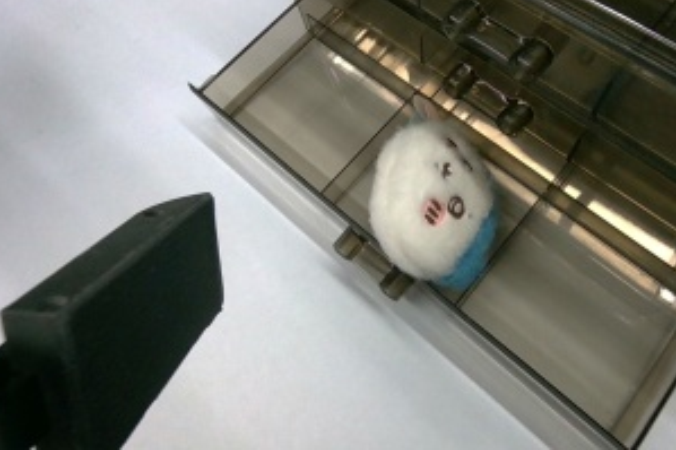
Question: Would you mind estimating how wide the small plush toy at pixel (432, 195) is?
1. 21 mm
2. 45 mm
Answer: 2

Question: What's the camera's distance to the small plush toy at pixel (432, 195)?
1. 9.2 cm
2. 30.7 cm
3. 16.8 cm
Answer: 3

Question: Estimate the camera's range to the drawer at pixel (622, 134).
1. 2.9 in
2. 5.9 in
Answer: 2

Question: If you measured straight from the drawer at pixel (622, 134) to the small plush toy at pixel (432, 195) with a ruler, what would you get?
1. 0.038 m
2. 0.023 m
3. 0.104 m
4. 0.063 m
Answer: 4

